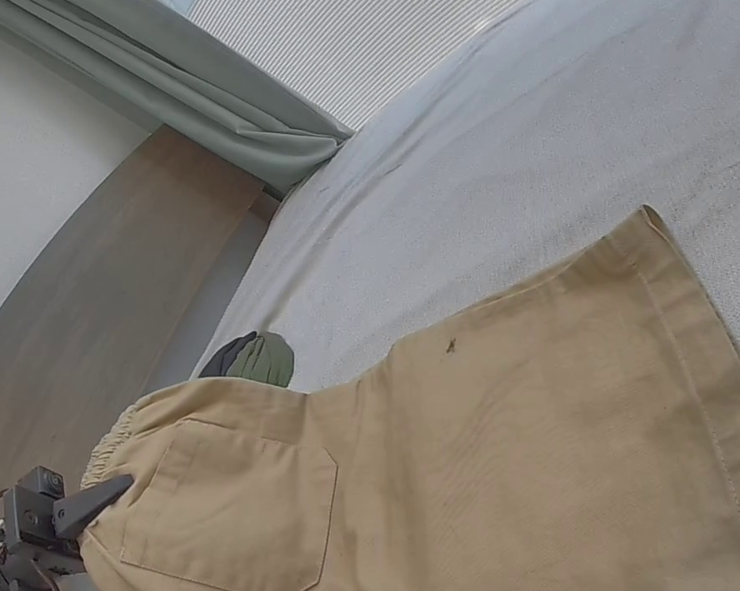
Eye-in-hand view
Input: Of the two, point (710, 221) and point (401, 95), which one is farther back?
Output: point (401, 95)
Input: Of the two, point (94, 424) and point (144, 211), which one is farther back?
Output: point (144, 211)
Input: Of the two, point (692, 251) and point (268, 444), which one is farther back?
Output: point (268, 444)
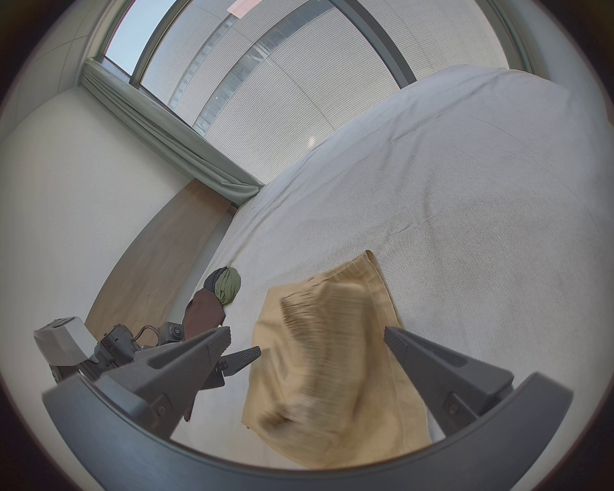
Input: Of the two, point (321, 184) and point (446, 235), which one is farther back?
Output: point (321, 184)
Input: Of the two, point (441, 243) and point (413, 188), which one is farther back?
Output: point (413, 188)
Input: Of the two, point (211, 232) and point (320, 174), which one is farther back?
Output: point (211, 232)
